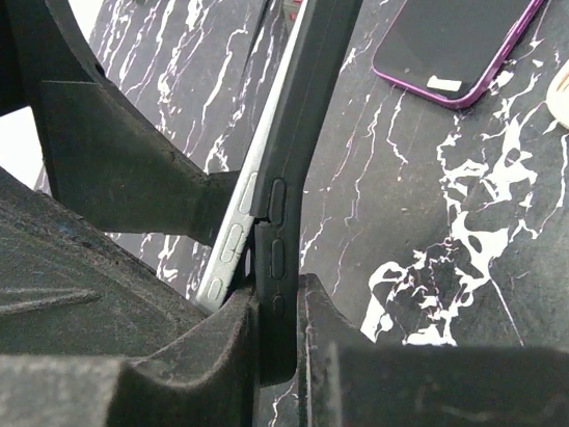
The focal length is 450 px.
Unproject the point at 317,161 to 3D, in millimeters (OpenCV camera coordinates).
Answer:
(21, -32, 285)

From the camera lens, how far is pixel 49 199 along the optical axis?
106 mm

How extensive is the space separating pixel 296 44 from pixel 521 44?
0.521 ft

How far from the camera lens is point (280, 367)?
12.2 cm

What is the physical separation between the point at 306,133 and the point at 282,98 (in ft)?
0.033

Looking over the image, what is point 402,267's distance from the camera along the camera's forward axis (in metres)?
0.226

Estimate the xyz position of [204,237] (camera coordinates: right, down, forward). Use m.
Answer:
(-0.033, 0.010, 0.190)

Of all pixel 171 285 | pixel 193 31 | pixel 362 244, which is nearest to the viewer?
pixel 362 244

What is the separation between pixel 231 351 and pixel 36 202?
0.186ft

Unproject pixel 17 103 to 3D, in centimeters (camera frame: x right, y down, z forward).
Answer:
(-9.5, -3.9, 16.5)

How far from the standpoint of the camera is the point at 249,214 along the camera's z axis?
112 millimetres

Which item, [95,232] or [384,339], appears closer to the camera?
[95,232]

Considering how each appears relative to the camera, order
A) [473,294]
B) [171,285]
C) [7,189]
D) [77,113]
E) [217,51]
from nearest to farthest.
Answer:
1. [7,189]
2. [77,113]
3. [473,294]
4. [171,285]
5. [217,51]

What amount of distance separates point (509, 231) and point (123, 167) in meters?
0.166

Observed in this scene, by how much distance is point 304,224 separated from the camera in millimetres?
279

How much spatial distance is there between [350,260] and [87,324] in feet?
0.538

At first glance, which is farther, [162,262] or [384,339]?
[162,262]

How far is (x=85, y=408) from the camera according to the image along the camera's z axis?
33 millimetres

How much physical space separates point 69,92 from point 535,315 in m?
0.202

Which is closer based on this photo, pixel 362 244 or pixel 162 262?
pixel 362 244

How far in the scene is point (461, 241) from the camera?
20.9 centimetres

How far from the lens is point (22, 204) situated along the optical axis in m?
0.099

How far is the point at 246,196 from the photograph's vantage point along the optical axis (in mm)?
113
